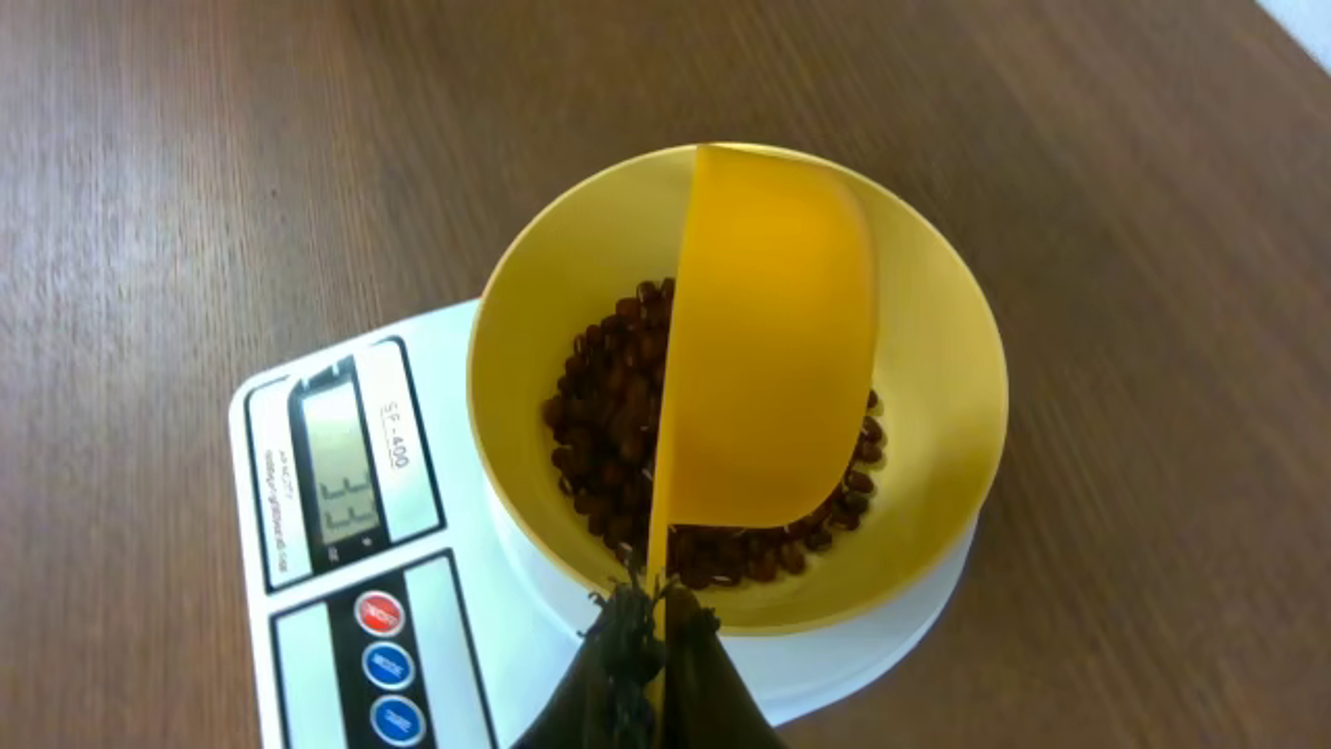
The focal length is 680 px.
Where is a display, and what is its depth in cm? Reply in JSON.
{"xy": [344, 485], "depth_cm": 20.5}
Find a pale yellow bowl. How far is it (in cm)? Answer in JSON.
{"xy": [597, 242], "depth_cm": 18.1}
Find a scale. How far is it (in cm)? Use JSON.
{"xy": [419, 616], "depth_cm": 18.8}
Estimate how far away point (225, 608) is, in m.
0.21
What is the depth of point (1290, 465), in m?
0.23
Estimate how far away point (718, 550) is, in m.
0.17
